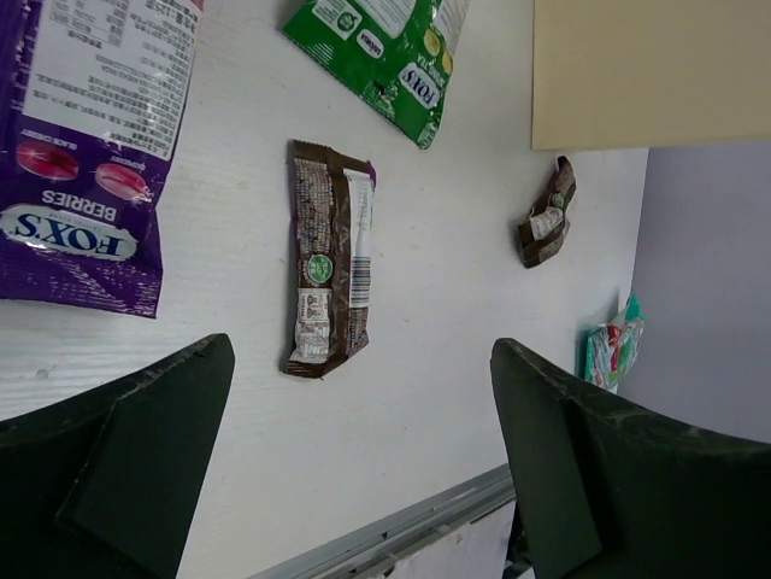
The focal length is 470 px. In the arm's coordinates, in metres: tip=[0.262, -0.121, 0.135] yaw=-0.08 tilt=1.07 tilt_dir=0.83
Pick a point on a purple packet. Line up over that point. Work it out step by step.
Purple packet: at (94, 72)
Where the gripper would land: (183, 308)
Gap right in the picture: about -0.044 m
Gap up in the picture: about 0.091 m
Picture right, in the arm's axes = (cos(yaw), sin(yaw)) = (cos(-0.08), sin(-0.08)) = (0.997, -0.080)
Picture up, in the arm's axes = (-sin(yaw), cos(yaw)) = (0.080, 0.997)
Move = gap right * picture right + gap up * picture up = -0.044 * (0.997, -0.080) + 0.091 * (0.080, 0.997) = (-0.037, 0.094) m
Target = tip + move = (0.262, -0.121) + (-0.037, 0.094) = (0.225, -0.027) m
Distance to move = sqrt((-0.037)^2 + 0.094^2) = 0.101 m
Lined up before moving (within 0.02 m)? 0.101 >= 0.02, so no
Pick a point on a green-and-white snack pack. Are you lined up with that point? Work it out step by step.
Green-and-white snack pack: at (389, 48)
Where the gripper would land: (183, 308)
Gap right in the picture: about 0.122 m
Gap up in the picture: about 0.146 m
Picture right, in the arm's axes = (cos(yaw), sin(yaw)) = (cos(-0.08), sin(-0.08)) = (0.997, -0.080)
Picture up, in the arm's axes = (-sin(yaw), cos(yaw)) = (0.080, 0.997)
Move = gap right * picture right + gap up * picture up = 0.122 * (0.997, -0.080) + 0.146 * (0.080, 0.997) = (0.133, 0.136) m
Target = tip + move = (0.262, -0.121) + (0.133, 0.136) = (0.395, 0.015) m
Distance to move = sqrt(0.133^2 + 0.136^2) = 0.190 m
Lined up (within 0.02 m)? 0.190 >= 0.02, so no
